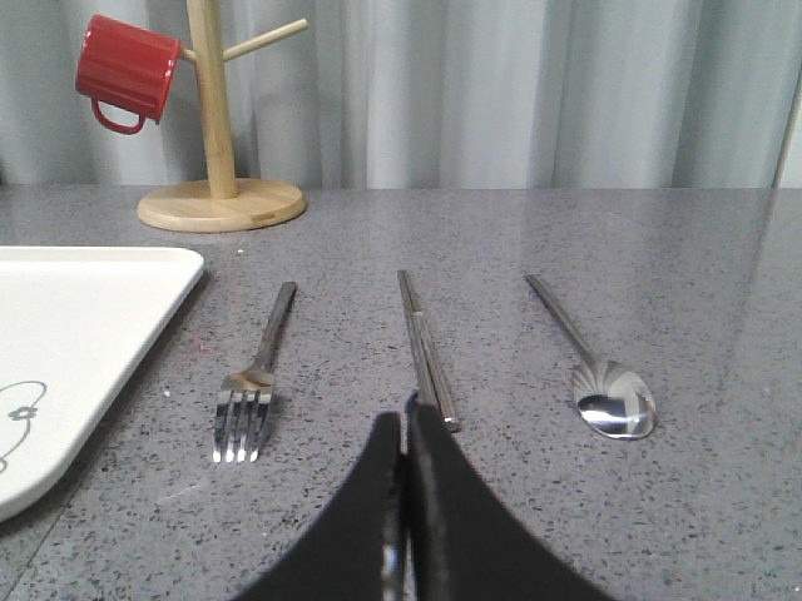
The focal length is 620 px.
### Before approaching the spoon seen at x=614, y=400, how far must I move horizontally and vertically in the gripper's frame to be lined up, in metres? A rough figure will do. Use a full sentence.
To center the spoon seen at x=614, y=400 on the tool axis, the gripper moves 0.10 metres to the right and 0.08 metres down.

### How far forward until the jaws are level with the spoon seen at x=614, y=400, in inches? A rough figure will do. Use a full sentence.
Counting only the direction the gripper points, the spoon seen at x=614, y=400 is ahead of the jaw tips by 6 inches.

